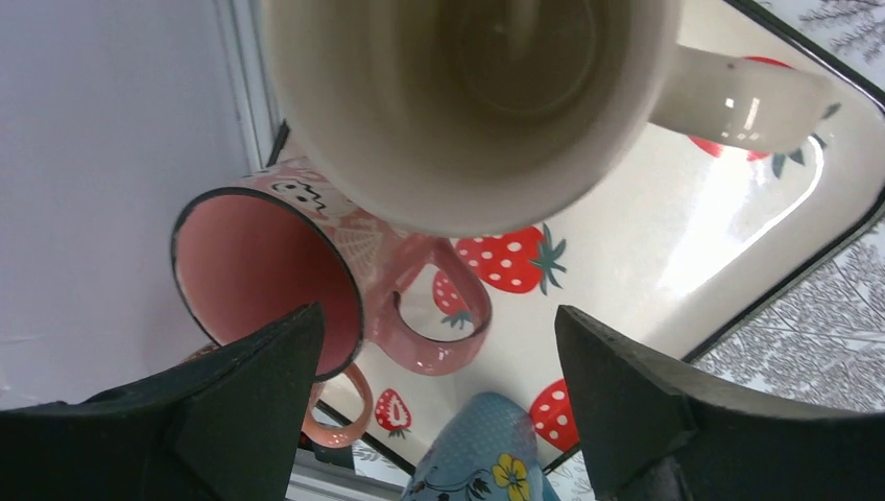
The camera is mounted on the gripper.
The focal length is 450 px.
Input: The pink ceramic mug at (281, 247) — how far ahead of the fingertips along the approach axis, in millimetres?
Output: 63 millimetres
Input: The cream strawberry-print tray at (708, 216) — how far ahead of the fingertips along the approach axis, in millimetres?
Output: 76 millimetres
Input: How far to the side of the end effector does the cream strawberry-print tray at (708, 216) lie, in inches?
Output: right by 5.3 inches
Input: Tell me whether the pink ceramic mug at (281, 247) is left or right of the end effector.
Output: left
